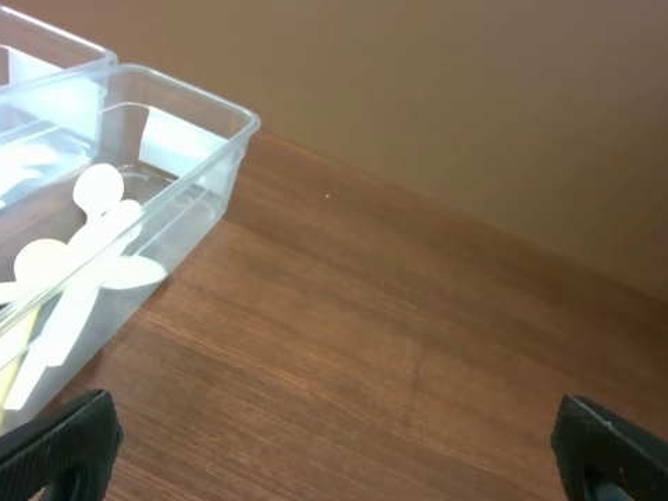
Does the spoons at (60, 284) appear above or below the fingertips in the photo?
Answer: above
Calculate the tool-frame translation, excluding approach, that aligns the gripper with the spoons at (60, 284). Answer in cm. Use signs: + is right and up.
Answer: -12.1, -2.5
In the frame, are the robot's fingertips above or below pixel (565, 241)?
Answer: below
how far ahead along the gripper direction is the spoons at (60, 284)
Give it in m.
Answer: 0.100
